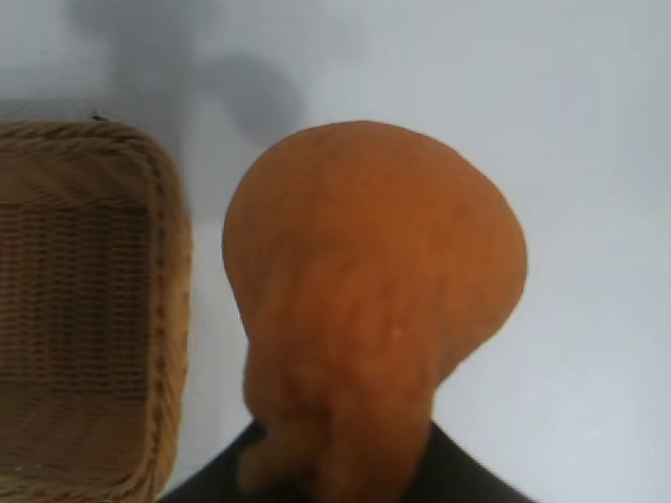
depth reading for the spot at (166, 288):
24 cm
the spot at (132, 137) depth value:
25 cm
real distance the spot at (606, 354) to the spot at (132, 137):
29 cm
